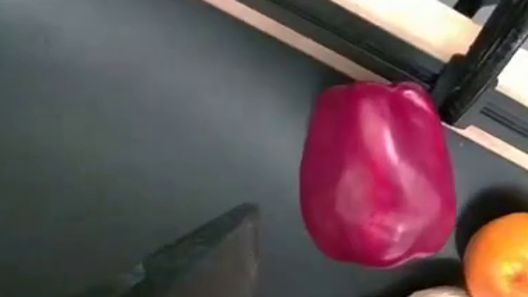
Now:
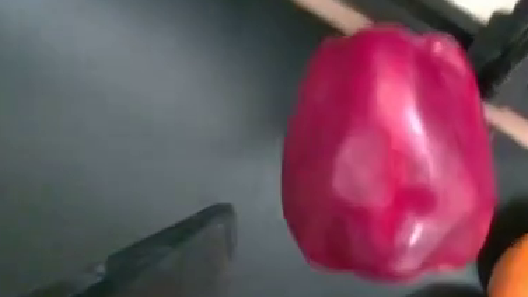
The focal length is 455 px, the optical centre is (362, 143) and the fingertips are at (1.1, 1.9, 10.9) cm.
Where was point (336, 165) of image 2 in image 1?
[337, 189]
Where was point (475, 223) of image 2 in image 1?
[442, 224]
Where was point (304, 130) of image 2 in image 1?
[313, 161]
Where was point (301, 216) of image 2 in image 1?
[315, 222]
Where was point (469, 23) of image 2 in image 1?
[434, 64]
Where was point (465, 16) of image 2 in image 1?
[430, 59]
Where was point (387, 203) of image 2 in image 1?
[374, 217]
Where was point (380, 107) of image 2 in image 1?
[365, 146]
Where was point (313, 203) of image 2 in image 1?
[322, 214]
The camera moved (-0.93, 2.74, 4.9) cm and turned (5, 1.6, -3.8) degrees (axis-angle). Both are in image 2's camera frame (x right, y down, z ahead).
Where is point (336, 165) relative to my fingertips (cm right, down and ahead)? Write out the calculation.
Same point in image 1: (337, 189)
Lens distortion: small
Without the rotation = (337, 189) rotated by (-5, -1.6, 3.8) degrees = (319, 227)
Shift in y = 227 - 165 = 62 px
Pixels from centre = 227 - 143 = 84 px
Depth = (focal length · move down - pixels from centre · move ahead) / shift = (455 · 2.74 - 84 · 4.9) / 62 = (1246.7 - 411.6) / 62 = 835.1 / 62 = 13.5 cm
Right of the camera = (x - centre x) · depth / focal length = (336 - 362) · 13.5 / 455 = -0.8 cm
Down from the camera = (y - centre y) · depth / focal length = (165 - 143) · 13.5 / 455 = 0.7 cm
From the fingertips = (right, down, depth) - fingertips = (-0.8, 0.7, 13.5) - (1.1, 1.9, 10.9) = (-1.9, -1.2, 2.6) cm
Between the fingers? no
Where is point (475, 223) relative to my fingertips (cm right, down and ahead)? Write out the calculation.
Same point in image 1: (442, 224)
Lens distortion: small
Without the rotation = (442, 224) rotated by (-5, -1.6, 3.8) degrees = (423, 270)
Shift in x = 423 - 475 = -52 px
Pixels from centre = 423 - 362 = 61 px
Depth = (focal length · move right - pixels from centre · move ahead) / shift = (455 · (-0.93) - 61 · 4.9) / (-52) = (-423.15 - 298.9) / (-52) = -722.05 / (-52) = 13.9 cm
Right of the camera = (x - centre x) · depth / focal length = (475 - 362) · 13.9 / 455 = 3.5 cm
Down from the camera = (y - centre y) · depth / focal length = (223 - 143) · 13.9 / 455 = 2.4 cm
From the fingertips = (right, down, depth) - fingertips = (3.5, 2.4, 13.9) - (1.1, 1.9, 10.9) = (2.4, 0.5, 3.0) cm
Between the fingers? no
